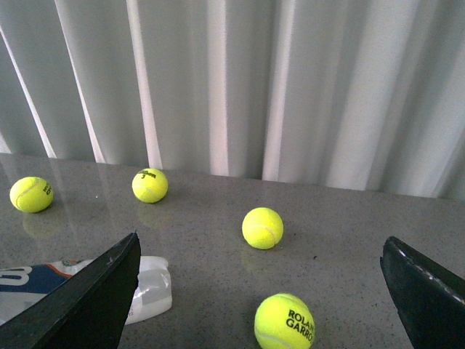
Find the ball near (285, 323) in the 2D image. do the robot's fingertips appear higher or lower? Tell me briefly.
The robot's fingertips are higher in the 2D image.
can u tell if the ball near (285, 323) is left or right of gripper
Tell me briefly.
The lateral correction needed for the ball near (285, 323) is to the right.
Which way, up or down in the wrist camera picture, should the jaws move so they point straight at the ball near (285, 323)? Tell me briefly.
Pointing the TCP at the ball near (285, 323) means moving it in the image down.
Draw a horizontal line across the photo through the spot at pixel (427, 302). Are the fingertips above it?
Yes.
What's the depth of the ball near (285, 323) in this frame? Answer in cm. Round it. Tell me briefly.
The distance from the camera to the ball near (285, 323) is 30 centimeters.
